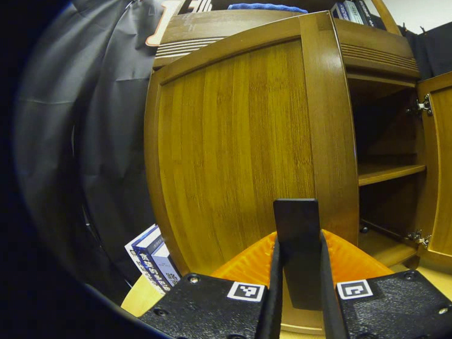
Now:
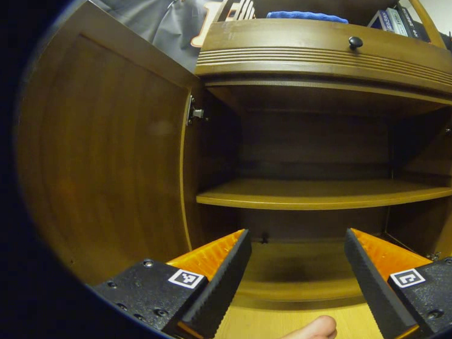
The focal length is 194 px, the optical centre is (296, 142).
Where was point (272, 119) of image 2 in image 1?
hidden
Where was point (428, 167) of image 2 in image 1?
[392, 147]
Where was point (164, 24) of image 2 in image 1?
[120, 25]
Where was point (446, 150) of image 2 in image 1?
[408, 130]
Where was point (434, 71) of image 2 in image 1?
[392, 55]
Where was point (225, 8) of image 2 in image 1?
[183, 5]
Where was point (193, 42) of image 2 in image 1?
[148, 41]
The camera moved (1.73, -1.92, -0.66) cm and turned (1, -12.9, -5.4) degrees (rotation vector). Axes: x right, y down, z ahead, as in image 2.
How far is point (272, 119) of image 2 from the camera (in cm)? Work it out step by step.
Match in image 1: hidden, so can't triangulate
Depth ≈ 59.4 cm
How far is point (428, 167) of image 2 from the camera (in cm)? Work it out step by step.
Match in image 1: (392, 147)
Lens distortion: too large to triangulate
Depth ≈ 43.0 cm
